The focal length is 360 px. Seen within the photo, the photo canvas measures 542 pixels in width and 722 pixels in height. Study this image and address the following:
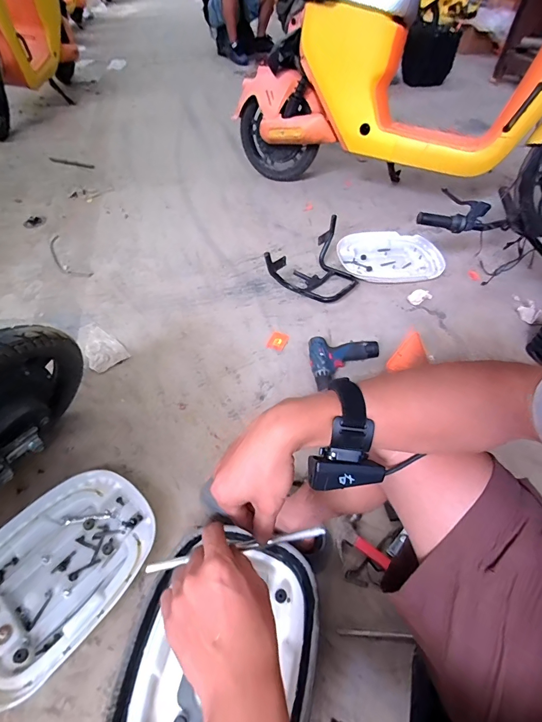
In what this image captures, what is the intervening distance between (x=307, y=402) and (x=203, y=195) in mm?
1461

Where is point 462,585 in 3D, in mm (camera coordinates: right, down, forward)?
(182, 213, 341)

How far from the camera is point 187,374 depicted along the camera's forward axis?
38.06 inches

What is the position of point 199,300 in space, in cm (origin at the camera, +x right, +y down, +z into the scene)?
(-22.8, -19.4, 114.8)

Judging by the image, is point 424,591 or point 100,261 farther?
point 100,261

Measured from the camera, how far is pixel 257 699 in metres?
0.227

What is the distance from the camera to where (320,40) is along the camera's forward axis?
1.203 metres

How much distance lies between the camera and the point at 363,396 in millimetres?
322

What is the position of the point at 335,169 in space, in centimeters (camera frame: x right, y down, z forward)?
(31.4, -93.2, 174.3)

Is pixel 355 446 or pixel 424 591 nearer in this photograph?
pixel 355 446

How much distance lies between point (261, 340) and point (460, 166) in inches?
39.52

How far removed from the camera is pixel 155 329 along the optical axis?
41.78 inches

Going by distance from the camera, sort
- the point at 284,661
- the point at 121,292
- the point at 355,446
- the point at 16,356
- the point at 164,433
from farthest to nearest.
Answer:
the point at 121,292
the point at 164,433
the point at 16,356
the point at 284,661
the point at 355,446

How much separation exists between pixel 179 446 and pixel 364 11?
1439mm

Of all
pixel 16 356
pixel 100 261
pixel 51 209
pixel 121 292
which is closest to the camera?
pixel 16 356

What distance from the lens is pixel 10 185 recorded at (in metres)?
1.652

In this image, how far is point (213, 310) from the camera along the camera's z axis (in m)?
1.121

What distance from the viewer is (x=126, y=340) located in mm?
1032

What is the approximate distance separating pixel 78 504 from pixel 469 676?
70.0 centimetres

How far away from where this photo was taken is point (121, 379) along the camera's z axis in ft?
3.119

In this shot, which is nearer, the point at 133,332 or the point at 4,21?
the point at 133,332

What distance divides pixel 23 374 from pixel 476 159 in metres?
1.539

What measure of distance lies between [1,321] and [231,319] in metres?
0.689
